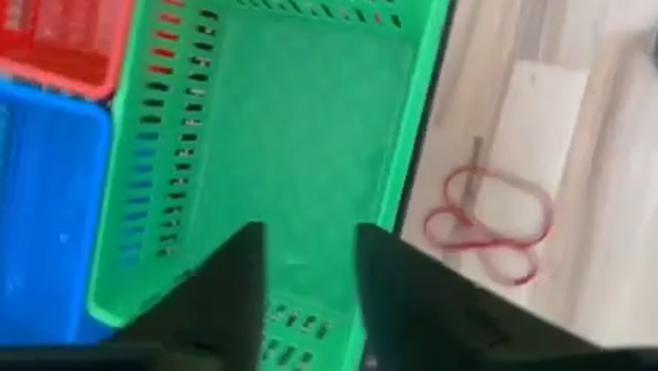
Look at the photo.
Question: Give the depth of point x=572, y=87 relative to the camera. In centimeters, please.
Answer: 32.6

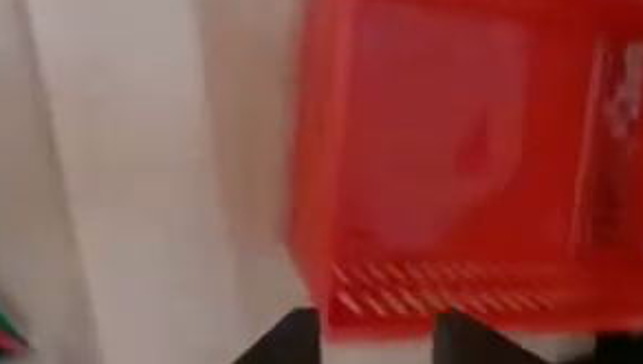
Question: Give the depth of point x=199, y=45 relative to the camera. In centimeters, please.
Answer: 21.3

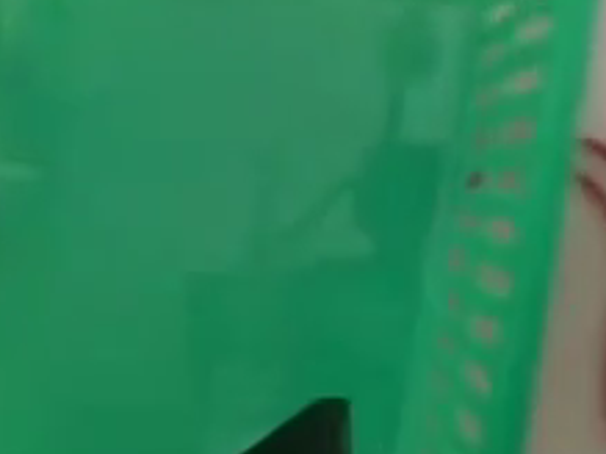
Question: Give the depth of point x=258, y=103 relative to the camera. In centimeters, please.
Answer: 16.9

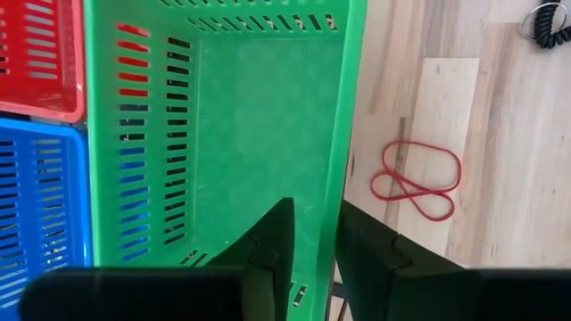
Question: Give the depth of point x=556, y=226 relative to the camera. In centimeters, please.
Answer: 22.5

